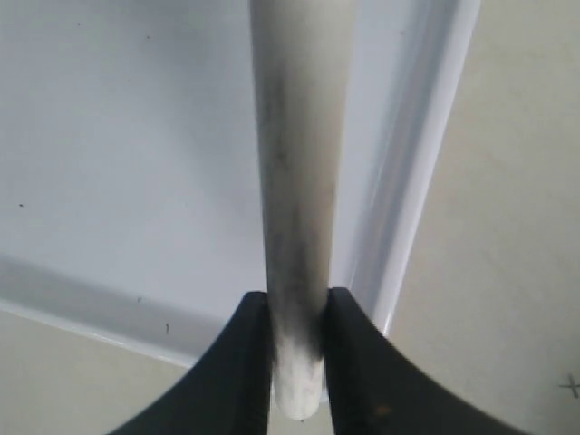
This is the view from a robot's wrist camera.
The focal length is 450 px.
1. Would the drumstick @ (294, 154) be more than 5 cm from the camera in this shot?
yes
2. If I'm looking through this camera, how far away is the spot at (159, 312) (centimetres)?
approx. 20.3 cm
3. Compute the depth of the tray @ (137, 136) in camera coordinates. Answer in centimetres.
approx. 18.8 cm
